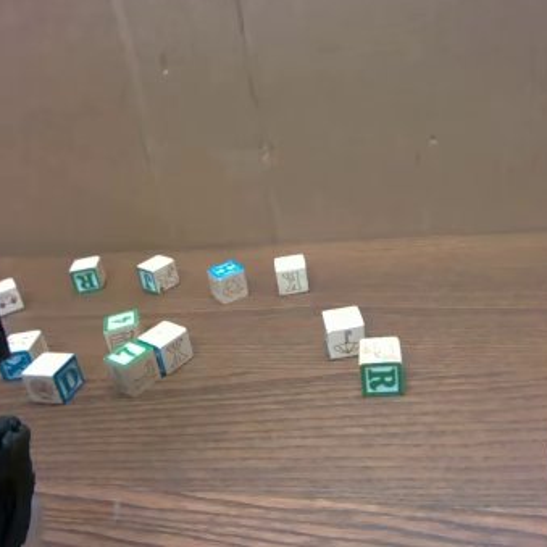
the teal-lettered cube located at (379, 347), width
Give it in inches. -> 1.2
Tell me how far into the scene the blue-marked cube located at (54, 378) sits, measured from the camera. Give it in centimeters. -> 41.1
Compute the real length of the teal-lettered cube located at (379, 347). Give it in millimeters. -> 42
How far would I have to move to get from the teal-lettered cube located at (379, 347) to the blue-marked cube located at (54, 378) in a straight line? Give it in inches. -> 10.1
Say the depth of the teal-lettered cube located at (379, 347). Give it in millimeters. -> 386
